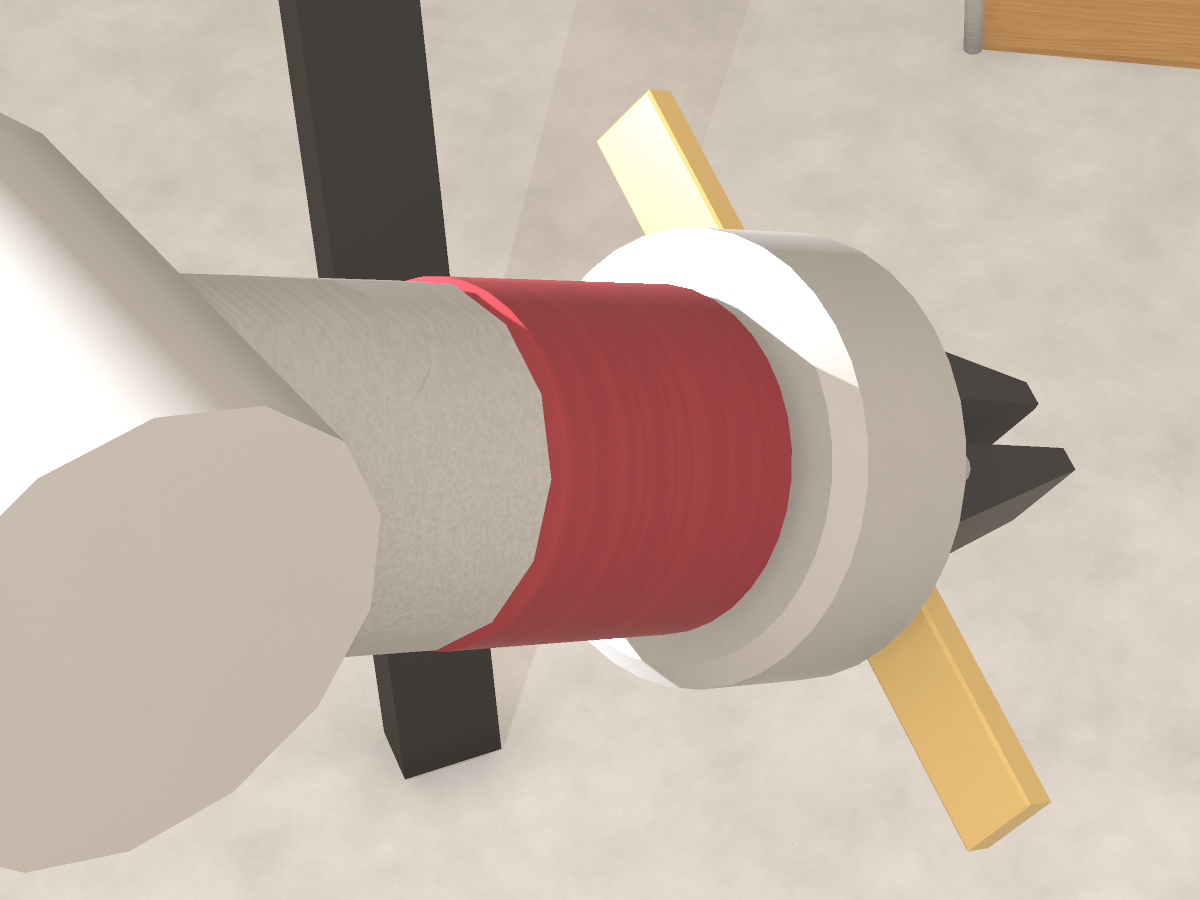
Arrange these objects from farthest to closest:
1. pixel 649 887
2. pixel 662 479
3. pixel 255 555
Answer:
pixel 649 887 > pixel 662 479 > pixel 255 555

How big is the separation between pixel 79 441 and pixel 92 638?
0.088 feet

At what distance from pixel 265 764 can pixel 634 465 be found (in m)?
1.493

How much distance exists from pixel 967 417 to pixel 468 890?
4.379 feet

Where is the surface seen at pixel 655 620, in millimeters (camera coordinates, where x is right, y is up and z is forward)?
(8, -23, 484)

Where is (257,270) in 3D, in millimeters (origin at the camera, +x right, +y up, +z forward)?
(-216, 113, 2222)

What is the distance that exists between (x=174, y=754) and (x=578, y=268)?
1.806 metres

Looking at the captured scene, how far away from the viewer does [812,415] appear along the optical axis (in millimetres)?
487

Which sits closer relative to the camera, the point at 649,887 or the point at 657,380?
the point at 657,380

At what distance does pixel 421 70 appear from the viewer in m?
1.591

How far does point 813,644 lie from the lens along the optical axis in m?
0.496

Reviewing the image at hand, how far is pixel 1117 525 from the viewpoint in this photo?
2.028m

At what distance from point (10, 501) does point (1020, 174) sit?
6.295 ft

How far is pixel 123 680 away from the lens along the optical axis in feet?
1.299

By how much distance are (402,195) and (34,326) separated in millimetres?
1255

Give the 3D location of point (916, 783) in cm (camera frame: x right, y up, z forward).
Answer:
(17.1, -18.0, 189.9)

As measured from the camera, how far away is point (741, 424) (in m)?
0.478

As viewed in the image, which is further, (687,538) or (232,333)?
(687,538)

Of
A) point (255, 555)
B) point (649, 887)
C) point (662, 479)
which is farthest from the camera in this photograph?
point (649, 887)

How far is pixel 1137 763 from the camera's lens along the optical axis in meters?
1.902

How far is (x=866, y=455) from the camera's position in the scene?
485mm

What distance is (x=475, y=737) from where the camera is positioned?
1.912m
